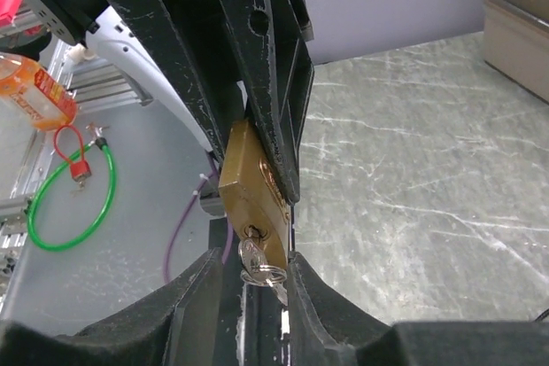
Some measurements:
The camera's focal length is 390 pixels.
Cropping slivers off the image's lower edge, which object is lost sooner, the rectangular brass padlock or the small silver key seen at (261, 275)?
the small silver key
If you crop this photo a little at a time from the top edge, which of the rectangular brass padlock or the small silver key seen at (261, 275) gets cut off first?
the rectangular brass padlock
